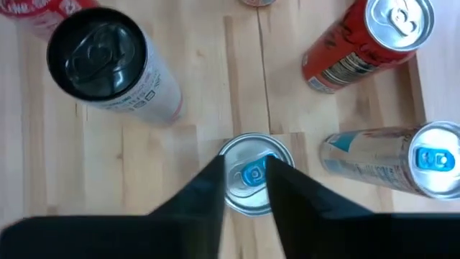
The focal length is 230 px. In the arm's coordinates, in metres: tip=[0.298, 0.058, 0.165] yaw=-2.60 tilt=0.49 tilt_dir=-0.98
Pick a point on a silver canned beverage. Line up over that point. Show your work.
Silver canned beverage: pixel (246, 150)
Spot straight below the gripper: (246, 164)
Error right in the picture: about 0.001 m
Error up in the picture: about 0.009 m
Picture right, in the arm's axes = (cos(yaw), sin(yaw)) = (cos(-2.60), sin(-2.60)) = (-0.857, -0.516)
Picture up, in the arm's axes = (-sin(yaw), cos(yaw)) = (0.516, -0.857)
Move = error right * picture right + error up * picture up = 0.001 * (-0.857, -0.516) + 0.009 * (0.516, -0.857) = (0.004, -0.008) m
Target = tip + move = (0.298, 0.058) + (0.004, -0.008) = (0.302, 0.050) m
Length of the move = sqrt(0.004^2 + (-0.008)^2) = 0.009 m
Already lined up (within 0.02 m)? 0.009 < 0.02, so yes
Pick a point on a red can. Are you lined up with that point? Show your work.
Red can: pixel (371, 40)
Spot straight below the gripper: (246, 164)
Error right in the picture: about 0.094 m
Error up in the picture: about 0.090 m
Picture right, in the arm's axes = (cos(yaw), sin(yaw)) = (cos(-2.60), sin(-2.60)) = (-0.857, -0.516)
Picture up, in the arm's axes = (-sin(yaw), cos(yaw)) = (0.516, -0.857)
Move = error right * picture right + error up * picture up = 0.094 * (-0.857, -0.516) + 0.090 * (0.516, -0.857) = (-0.034, -0.126) m
Target = tip + move = (0.298, 0.058) + (-0.034, -0.126) = (0.264, -0.068) m
Length of the move = sqrt((-0.034)^2 + (-0.126)^2) = 0.131 m
Lined up (within 0.02 m)? 0.131 >= 0.02, so no
